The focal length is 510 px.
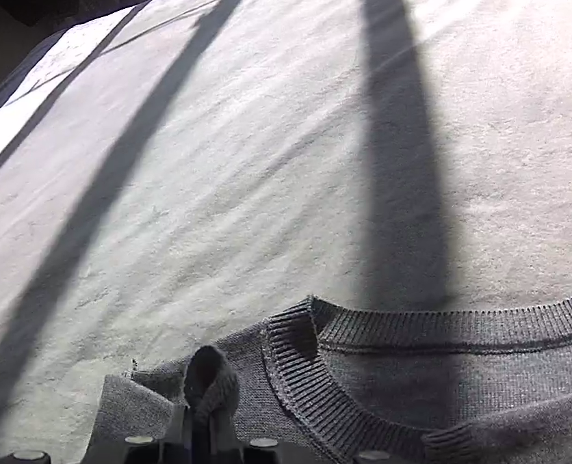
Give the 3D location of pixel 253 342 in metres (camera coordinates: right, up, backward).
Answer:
(-0.016, -0.056, -0.254)

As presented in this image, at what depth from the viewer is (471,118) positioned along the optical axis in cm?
34.9

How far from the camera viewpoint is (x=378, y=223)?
0.30m

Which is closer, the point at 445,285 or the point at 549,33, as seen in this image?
the point at 445,285

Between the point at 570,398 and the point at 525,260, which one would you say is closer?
the point at 570,398

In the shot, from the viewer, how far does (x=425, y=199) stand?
303 mm

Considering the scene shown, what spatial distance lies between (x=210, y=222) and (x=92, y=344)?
12.1cm

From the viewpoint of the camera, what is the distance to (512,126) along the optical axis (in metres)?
0.33

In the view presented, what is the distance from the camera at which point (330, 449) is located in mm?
201

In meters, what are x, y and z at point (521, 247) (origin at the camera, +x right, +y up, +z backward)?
(0.127, -0.005, -0.253)

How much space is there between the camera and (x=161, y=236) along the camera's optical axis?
373 millimetres

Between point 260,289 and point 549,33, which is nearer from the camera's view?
point 260,289

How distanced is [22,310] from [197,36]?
0.55 m

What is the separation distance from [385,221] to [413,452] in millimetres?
148

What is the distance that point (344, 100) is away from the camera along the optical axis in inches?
16.95

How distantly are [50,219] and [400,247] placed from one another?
0.35 metres

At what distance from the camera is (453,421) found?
195 mm
